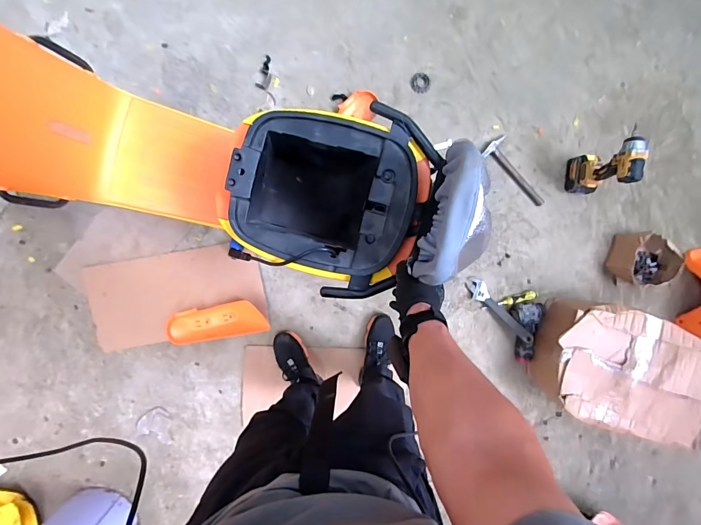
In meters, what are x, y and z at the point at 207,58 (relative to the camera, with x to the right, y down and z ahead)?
(-0.464, -0.666, 1.146)

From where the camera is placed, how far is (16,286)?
3.875 feet

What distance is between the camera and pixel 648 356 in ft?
3.582

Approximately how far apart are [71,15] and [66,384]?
1193 millimetres

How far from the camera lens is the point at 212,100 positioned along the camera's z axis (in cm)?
115.0

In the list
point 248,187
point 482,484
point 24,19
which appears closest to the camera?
point 482,484

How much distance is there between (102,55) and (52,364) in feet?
3.356

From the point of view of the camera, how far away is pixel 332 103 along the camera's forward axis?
1168mm

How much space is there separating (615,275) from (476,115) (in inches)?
30.28

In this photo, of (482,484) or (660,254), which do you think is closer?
(482,484)

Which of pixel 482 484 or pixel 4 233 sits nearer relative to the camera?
pixel 482 484

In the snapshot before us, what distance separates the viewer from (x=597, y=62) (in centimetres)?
123.7

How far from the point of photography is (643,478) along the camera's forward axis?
52.74 inches

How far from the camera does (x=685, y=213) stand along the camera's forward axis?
1.308 meters

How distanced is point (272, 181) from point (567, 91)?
1.113 m

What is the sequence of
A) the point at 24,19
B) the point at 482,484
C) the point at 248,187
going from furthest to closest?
the point at 24,19
the point at 248,187
the point at 482,484

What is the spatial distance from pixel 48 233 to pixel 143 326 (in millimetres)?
427

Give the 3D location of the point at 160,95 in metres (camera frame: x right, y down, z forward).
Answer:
(-0.628, -0.550, 1.163)

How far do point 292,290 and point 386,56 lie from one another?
839 millimetres

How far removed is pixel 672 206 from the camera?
129.7 centimetres

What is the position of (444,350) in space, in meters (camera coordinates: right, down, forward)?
(0.106, 0.100, 0.397)

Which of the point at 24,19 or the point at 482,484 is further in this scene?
the point at 24,19

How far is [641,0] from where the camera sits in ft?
3.975
